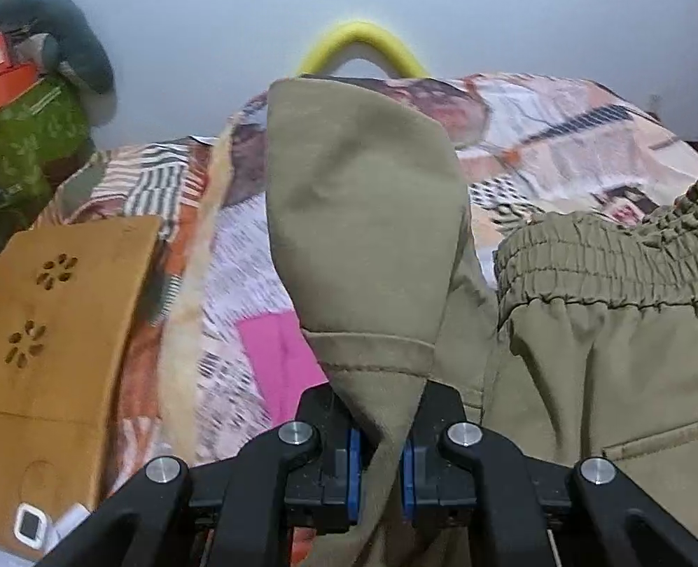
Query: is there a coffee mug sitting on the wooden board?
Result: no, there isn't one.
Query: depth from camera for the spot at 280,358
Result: 40.2 centimetres
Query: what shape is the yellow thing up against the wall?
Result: it's curved like an arch.
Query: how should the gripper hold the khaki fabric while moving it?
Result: keep a gentle but firm grip on the cloth and lift it slowly so it doesn't slip or snag.
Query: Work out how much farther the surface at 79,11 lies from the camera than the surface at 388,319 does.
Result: 87.6 centimetres
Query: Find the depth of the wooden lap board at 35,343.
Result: 44.6 centimetres
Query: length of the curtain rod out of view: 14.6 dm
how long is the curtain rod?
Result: the curtain rod is 14.6 dm long.
